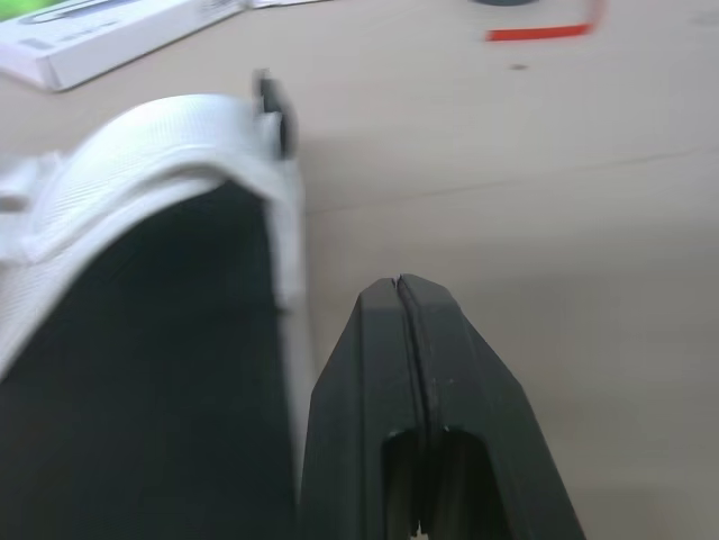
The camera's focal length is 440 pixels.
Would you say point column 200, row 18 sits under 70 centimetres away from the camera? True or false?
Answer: true
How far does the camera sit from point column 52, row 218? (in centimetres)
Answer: The camera is 12.5 centimetres from point column 52, row 218.
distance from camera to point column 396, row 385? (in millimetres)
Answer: The camera is 61 millimetres from point column 396, row 385.
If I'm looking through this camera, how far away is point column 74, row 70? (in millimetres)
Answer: Its depth is about 332 millimetres.
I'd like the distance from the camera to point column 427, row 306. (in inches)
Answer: 3.0 inches, roughly.
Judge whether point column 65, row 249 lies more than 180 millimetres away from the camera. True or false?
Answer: false
